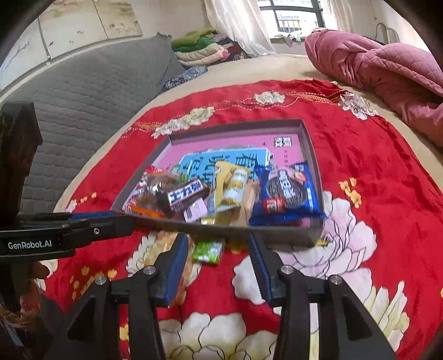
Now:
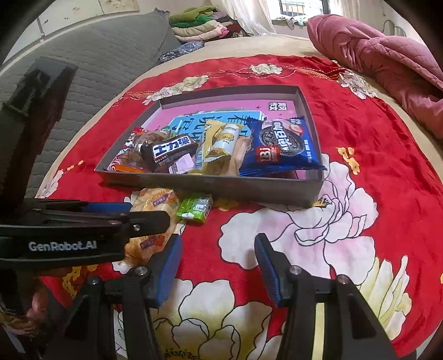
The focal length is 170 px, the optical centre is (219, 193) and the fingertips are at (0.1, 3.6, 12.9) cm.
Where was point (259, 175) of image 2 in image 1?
[267, 225]
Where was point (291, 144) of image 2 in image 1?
[295, 195]
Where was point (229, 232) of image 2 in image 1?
[241, 273]
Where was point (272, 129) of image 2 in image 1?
[278, 179]
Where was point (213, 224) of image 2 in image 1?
[226, 266]
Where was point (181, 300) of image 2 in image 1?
[200, 331]
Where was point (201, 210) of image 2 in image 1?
[215, 253]
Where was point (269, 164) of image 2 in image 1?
[275, 215]
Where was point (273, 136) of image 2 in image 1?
[279, 187]
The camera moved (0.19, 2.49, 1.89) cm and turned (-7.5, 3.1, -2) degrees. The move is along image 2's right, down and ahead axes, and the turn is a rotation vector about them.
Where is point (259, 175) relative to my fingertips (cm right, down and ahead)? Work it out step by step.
Match in image 1: (267, 225)
Lens distortion: small
Corrected for the turn = (267, 225) rotated by (7.5, -3.1, 2) degrees = (256, 204)
Shift in y = 204 - 175 = 29 px
Pixels from centre = 204 - 193 = 11 px
Depth = (focal length · move down - pixels from centre · move ahead) / shift = (170 · 2.49 - 11 · 1.89) / 29 = (423.3 - 20.79) / 29 = 402.51 / 29 = 13.9 cm
Right of the camera = (x - centre x) · depth / focal length = (259 - 219) · 13.9 / 170 = 3.3 cm
Down from the camera = (y - centre y) · depth / focal length = (175 - 193) · 13.9 / 170 = -1.5 cm
From the fingertips = (right, down, depth) - fingertips = (3.3, -1.5, 13.9) - (0.1, 3.6, 12.9) = (3.2, -5.1, 1.0) cm
Between the fingers? no
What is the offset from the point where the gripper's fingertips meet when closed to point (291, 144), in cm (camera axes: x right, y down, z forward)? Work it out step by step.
Match in image 1: (295, 195)
Lens distortion: too large to triangulate
Depth ≈ 12.8 cm
Right of the camera ≈ 5.9 cm
Down from the camera ≈ -4.0 cm
From the fingertips = (right, down, depth) - fingertips = (5.9, -4.0, 12.8) - (0.1, 3.6, 12.9) = (5.8, -7.6, -0.1) cm
Between the fingers? no
